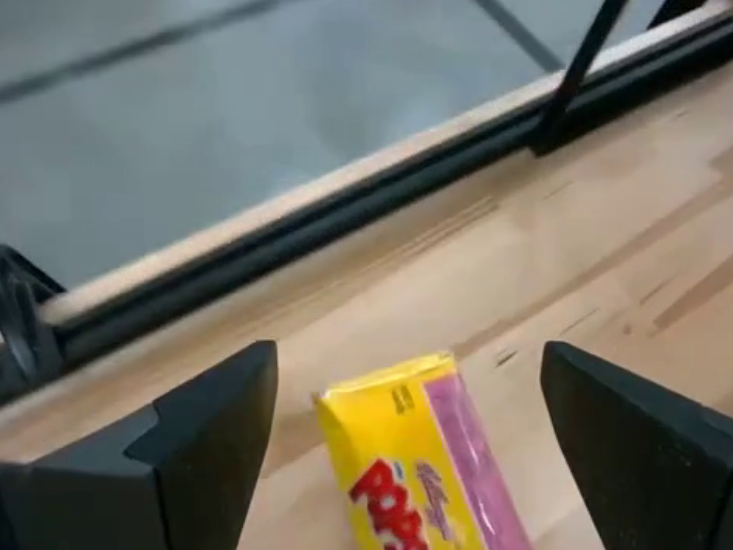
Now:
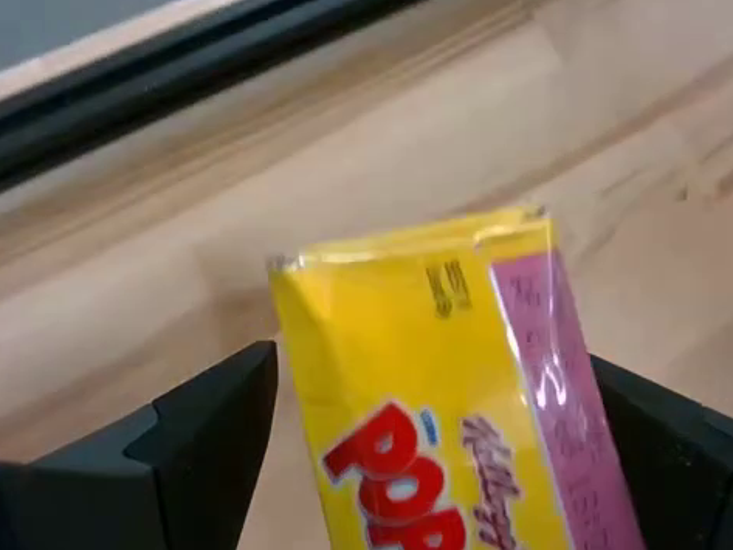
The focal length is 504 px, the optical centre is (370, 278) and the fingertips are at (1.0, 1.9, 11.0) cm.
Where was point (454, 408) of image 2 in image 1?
[410, 459]
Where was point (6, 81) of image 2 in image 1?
[135, 272]
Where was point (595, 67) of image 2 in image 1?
[550, 238]
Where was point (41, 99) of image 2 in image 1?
[159, 285]
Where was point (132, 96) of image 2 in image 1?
[217, 280]
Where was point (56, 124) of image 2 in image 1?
[166, 300]
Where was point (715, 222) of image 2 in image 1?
[656, 349]
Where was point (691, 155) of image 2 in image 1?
[632, 299]
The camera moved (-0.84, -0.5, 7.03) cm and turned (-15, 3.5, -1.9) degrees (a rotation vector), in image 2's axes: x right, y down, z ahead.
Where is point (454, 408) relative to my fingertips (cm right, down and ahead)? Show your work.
In image 1: (410, 459)
Lens distortion: small
Corrected for the turn = (410, 459) rotated by (15, -3.5, 1.9) degrees = (374, 320)
Shift in y = 320 - 408 = -88 px
Pixels from centre = 320 - 278 = 42 px
Depth = (focal length * move down - pixels from centre * move ahead) / shift = (504 * (-0.5) - 42 * 7.03) / (-88) = (-252 - 295.26) / (-88) = -547.26 / (-88) = 6.2 cm
Right of the camera = (x - centre x) * depth / focal length = (454 - 370) * 6.2 / 504 = 1.0 cm
Down from the camera = (y - centre y) * depth / focal length = (408 - 278) * 6.2 / 504 = 1.6 cm
Offset = (right, down, depth) - fingertips = (1.0, 1.6, 6.2) - (1.0, 1.9, 11.0) = (0.0, -0.3, -4.8) cm
Between the fingers? no
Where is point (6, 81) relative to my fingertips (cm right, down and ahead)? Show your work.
In image 1: (135, 272)
Lens distortion: small
Corrected for the turn = (135, 272) rotated by (15, -3.5, 1.9) degrees = (88, 125)
Shift in x = 88 - 6 = 82 px
Pixels from centre = 88 - 370 = -282 px
Depth = (focal length * move right - pixels from centre * move ahead) / shift = (504 * (-0.84) - (-282) * 7.03) / 82 = (-423.36 - (-1982.46)) / 82 = 1559.1 / 82 = 19.0 cm
Right of the camera ~ -13.9 cm
Down from the camera ~ -7.5 cm
Offset = (right, down, depth) - fingertips = (-13.9, -7.5, 19.0) - (1.0, 1.9, 11.0) = (-14.9, -9.4, 8.0) cm
Between the fingers? no
